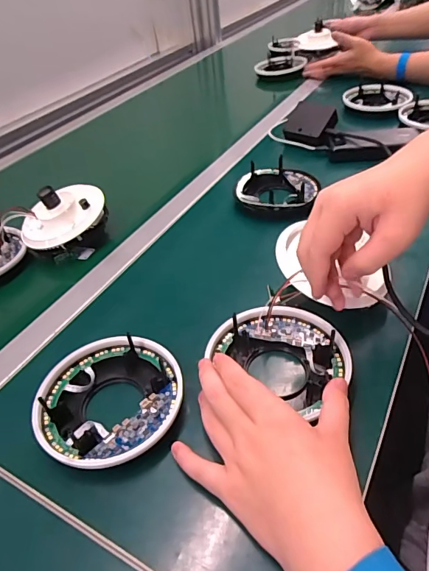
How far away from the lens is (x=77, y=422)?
38.8 centimetres

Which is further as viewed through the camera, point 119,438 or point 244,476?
point 119,438

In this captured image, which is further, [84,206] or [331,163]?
[331,163]

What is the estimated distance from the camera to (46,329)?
48.9 centimetres

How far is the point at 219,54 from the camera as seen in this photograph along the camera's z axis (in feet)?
4.380

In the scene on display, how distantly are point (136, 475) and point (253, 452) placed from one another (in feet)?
0.358

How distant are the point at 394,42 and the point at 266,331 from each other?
107.1 centimetres

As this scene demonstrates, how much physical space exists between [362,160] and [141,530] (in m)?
0.624

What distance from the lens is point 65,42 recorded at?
4.068 feet

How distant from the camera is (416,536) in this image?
41.8cm

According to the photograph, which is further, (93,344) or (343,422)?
(93,344)

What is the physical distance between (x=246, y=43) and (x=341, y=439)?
1.440 meters

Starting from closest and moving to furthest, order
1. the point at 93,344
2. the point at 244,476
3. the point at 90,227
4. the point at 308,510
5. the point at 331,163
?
the point at 308,510
the point at 244,476
the point at 93,344
the point at 90,227
the point at 331,163

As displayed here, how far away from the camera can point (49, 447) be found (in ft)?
1.147

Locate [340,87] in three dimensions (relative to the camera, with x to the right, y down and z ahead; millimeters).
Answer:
(297, -465, 998)

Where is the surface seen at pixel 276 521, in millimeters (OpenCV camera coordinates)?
(40, 153, 275)

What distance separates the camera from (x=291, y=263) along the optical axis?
0.450m

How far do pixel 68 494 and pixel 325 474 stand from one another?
20.6 centimetres

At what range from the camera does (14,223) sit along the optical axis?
1.990ft

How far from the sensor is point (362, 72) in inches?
38.37

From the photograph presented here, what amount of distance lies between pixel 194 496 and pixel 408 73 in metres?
0.980

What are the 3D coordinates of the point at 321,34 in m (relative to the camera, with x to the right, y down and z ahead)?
(0.271, -0.641, 1.081)

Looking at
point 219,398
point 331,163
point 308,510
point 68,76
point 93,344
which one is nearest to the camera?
point 308,510
